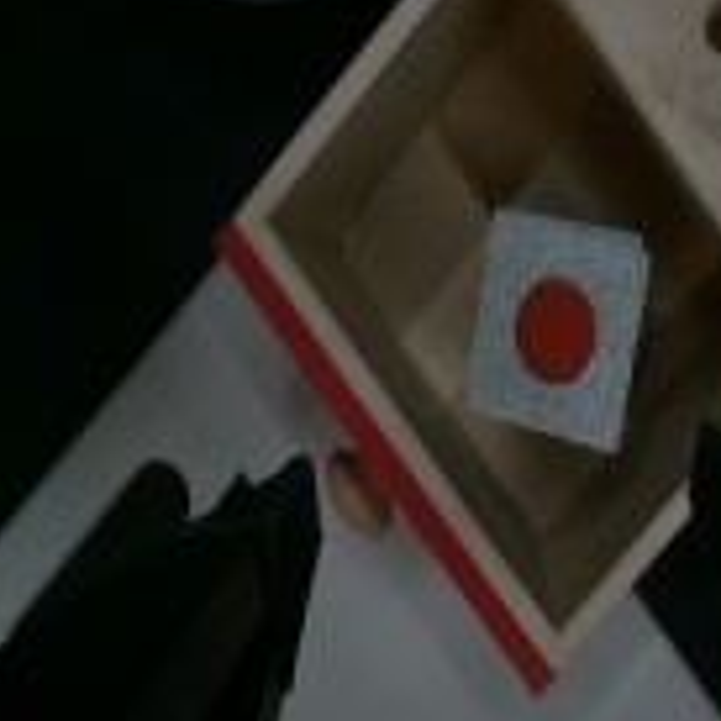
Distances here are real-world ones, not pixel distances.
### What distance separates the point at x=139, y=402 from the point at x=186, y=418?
1.8 centimeters.

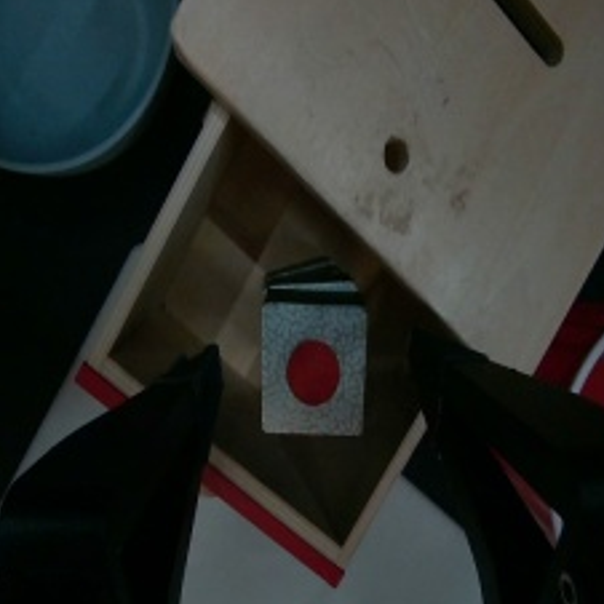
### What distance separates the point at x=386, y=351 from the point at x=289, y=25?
12.4 centimeters.

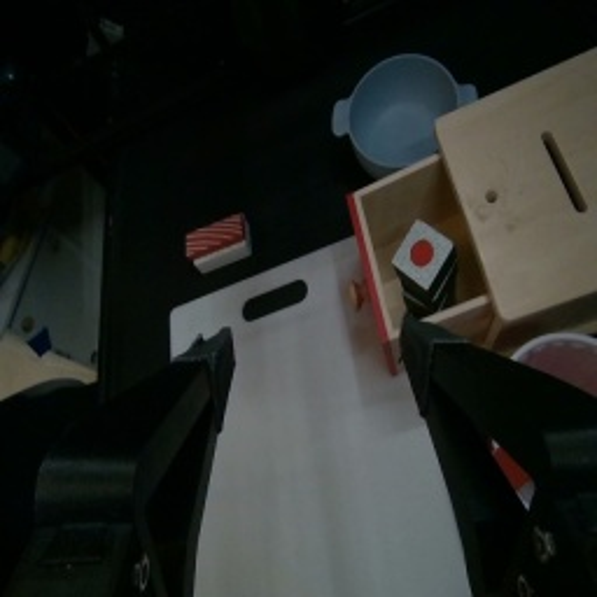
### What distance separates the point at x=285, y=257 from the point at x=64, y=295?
107.1 centimeters.

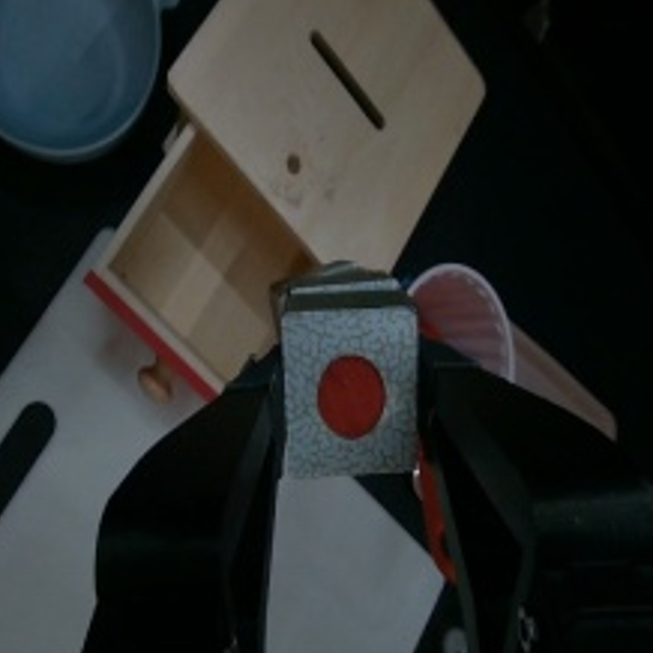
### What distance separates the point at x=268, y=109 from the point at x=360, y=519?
26.2 centimeters.

